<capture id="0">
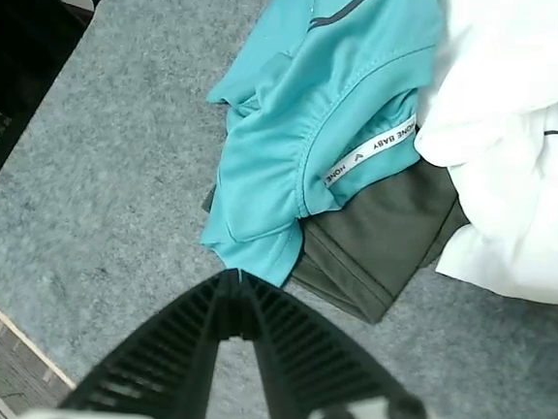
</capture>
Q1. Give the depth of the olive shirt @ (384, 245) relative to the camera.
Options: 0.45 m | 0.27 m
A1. 0.27 m

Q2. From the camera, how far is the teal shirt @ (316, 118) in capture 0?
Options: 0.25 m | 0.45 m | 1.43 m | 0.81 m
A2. 0.25 m

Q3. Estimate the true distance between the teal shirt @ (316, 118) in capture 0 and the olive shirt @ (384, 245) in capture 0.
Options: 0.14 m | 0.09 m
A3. 0.09 m

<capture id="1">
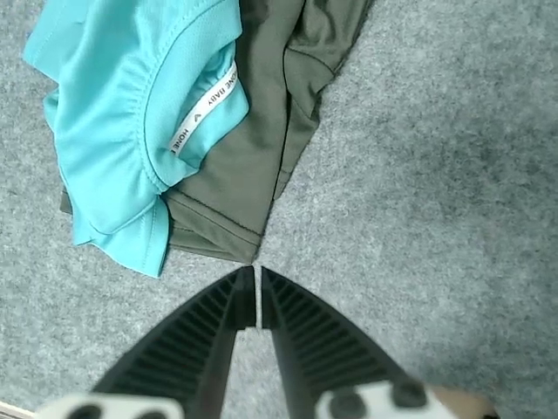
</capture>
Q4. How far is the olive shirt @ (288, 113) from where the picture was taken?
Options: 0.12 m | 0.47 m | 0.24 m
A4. 0.24 m

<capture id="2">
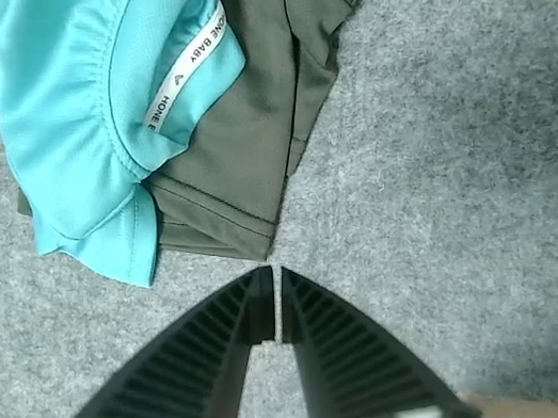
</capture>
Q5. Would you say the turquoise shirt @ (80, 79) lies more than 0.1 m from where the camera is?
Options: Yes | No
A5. Yes

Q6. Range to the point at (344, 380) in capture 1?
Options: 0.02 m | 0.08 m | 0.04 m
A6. 0.08 m

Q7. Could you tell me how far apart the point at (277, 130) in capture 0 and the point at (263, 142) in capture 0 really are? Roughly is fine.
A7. 0.01 m

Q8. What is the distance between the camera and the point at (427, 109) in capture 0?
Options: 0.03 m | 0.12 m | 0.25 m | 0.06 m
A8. 0.25 m

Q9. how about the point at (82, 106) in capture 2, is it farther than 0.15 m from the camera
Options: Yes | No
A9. Yes

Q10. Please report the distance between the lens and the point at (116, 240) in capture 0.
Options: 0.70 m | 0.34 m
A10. 0.34 m

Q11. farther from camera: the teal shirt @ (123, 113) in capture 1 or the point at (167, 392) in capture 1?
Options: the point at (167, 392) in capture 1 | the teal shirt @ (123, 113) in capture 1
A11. the teal shirt @ (123, 113) in capture 1

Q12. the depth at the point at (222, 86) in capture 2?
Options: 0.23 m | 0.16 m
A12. 0.23 m

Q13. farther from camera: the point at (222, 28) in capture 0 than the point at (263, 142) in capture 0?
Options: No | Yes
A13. Yes

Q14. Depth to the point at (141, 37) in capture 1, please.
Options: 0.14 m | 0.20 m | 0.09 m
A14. 0.20 m

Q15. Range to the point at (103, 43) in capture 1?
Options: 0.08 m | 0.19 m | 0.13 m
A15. 0.19 m

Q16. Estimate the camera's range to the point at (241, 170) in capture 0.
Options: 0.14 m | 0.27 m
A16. 0.27 m

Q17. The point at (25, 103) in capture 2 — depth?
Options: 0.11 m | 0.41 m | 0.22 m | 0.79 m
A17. 0.22 m

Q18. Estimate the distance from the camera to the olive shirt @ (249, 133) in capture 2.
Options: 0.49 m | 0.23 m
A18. 0.23 m

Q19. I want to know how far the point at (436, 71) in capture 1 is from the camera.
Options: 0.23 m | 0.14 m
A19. 0.23 m

